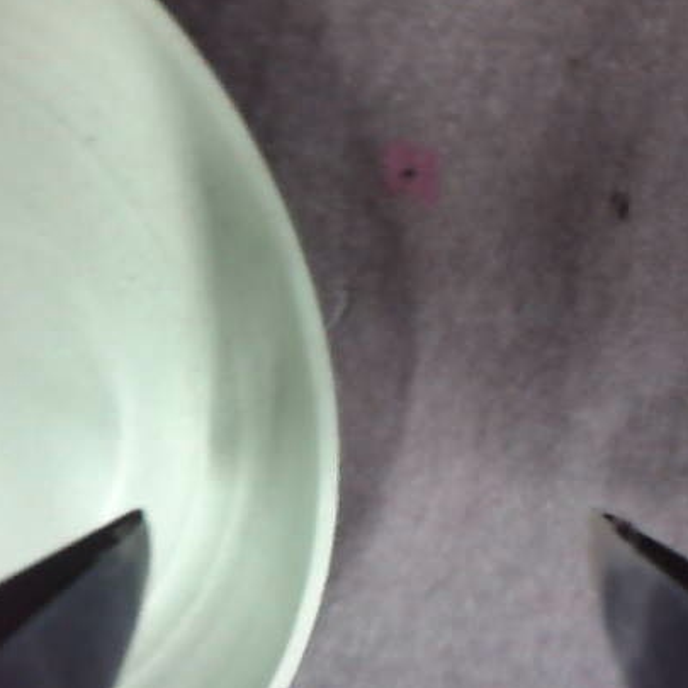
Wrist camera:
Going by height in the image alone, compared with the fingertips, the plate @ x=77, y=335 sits higher.
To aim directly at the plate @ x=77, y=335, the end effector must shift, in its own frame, up.
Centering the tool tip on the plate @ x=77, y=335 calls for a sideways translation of 61 millimetres left.
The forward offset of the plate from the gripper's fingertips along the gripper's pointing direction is 32 millimetres.
